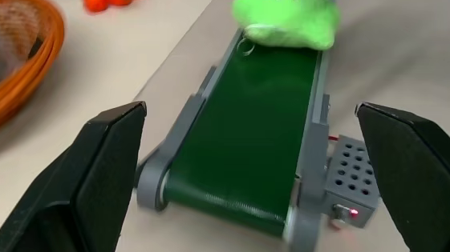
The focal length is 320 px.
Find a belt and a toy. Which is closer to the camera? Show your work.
Belt: at (247, 141), depth ≈ 22.3 cm
Toy: at (285, 15), depth ≈ 27.4 cm
Comparison: 22.3 < 27.4
Closer: belt
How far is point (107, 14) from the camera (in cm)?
49.6
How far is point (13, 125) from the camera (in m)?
0.324
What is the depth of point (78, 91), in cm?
36.2
